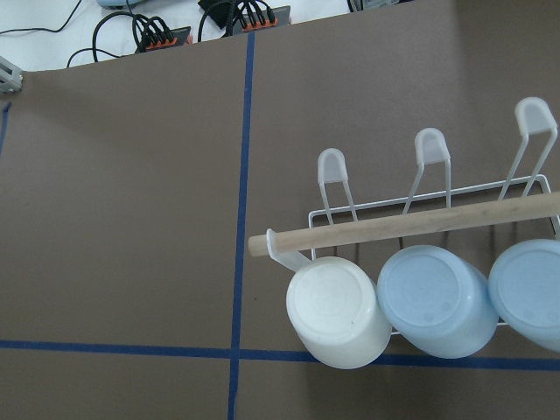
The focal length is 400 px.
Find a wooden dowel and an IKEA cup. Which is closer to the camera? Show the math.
Wooden dowel: pixel (539, 206), depth ≈ 22.1 cm
IKEA cup: pixel (339, 321), depth ≈ 24.5 cm
Comparison: 22.1 < 24.5
Closer to the camera: wooden dowel
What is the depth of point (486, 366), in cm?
35.9
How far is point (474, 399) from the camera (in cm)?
35.5
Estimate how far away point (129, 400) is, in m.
0.446
